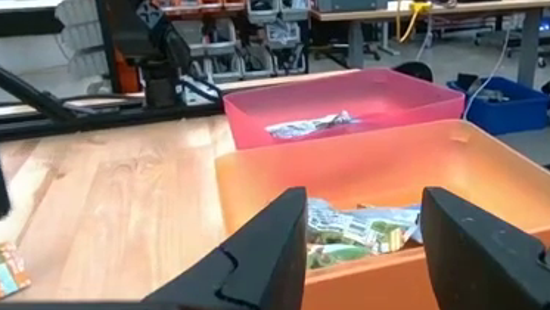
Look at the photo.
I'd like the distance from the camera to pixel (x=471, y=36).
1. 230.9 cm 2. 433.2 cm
2. 433.2 cm

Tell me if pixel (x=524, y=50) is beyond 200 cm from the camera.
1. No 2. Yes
2. Yes

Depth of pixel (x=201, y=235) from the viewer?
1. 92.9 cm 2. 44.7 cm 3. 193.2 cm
2. 44.7 cm

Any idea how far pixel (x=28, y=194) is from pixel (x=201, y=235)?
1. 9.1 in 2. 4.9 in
1. 9.1 in

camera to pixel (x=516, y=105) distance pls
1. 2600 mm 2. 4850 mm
1. 2600 mm

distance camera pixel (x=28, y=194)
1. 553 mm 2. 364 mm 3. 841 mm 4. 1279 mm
1. 553 mm

